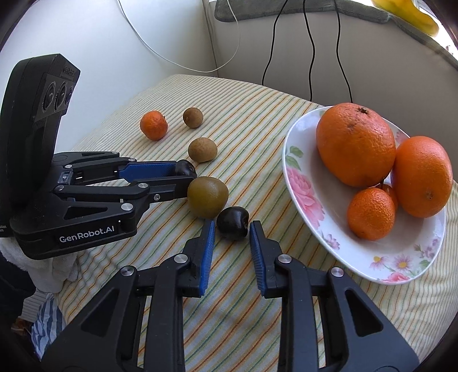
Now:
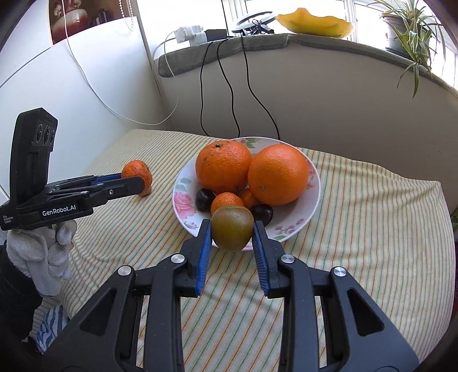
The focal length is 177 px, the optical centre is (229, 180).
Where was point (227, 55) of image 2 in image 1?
[312, 10]
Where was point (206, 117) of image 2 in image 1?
[269, 72]
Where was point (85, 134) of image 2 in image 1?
[111, 74]
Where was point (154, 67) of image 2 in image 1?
[208, 9]
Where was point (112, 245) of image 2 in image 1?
[143, 244]
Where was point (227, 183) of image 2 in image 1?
[376, 173]
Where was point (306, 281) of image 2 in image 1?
on the gripper
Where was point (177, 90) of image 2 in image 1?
[237, 37]
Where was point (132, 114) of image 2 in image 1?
[175, 57]
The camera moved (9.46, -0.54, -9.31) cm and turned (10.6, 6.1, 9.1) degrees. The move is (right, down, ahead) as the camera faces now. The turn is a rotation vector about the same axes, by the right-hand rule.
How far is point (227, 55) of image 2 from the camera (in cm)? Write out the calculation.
Match in image 1: (312, 10)
Lens distortion: too large to triangulate
Depth by eye ≈ 35.0 cm
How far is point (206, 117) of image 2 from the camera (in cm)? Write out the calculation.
Match in image 1: (269, 72)
Lens distortion: too large to triangulate
Depth by eye ≈ 51.1 cm
